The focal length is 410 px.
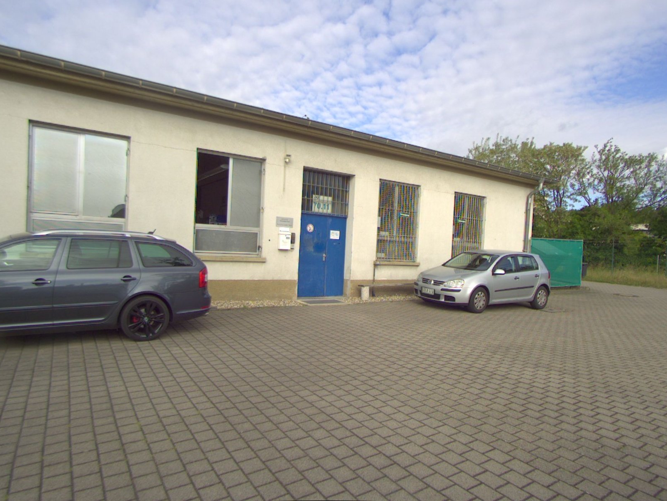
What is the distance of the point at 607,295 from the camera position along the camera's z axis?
48.1 ft

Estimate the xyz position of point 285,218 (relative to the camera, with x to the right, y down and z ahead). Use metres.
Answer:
(-1.17, -0.75, 9.97)

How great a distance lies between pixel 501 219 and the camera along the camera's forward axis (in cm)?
1490

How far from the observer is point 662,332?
8219 mm

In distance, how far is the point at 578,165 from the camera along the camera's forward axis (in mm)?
41375

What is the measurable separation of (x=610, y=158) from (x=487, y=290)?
35969mm

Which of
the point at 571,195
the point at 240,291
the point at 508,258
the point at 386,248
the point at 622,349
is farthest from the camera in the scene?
the point at 571,195

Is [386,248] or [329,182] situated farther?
[386,248]

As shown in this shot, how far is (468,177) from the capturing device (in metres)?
13.7

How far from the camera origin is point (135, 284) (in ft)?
18.5

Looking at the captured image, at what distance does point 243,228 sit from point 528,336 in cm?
631

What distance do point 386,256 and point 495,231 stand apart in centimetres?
506

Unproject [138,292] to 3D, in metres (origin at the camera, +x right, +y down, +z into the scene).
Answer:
(-2.73, 0.56, 5.71)

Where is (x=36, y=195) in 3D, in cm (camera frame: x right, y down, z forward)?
(-538, -96, 736)

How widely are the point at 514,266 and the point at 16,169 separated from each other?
11038mm

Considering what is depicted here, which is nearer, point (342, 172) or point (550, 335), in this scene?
point (550, 335)

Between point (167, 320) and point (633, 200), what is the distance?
4278cm

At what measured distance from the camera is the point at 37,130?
7310 mm

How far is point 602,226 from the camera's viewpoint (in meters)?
39.4

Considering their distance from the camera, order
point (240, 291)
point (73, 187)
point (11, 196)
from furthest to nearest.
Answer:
point (240, 291) → point (73, 187) → point (11, 196)

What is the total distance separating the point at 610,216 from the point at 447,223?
97.8 ft

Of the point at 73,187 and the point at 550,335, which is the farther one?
the point at 73,187

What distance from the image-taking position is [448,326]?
7395mm
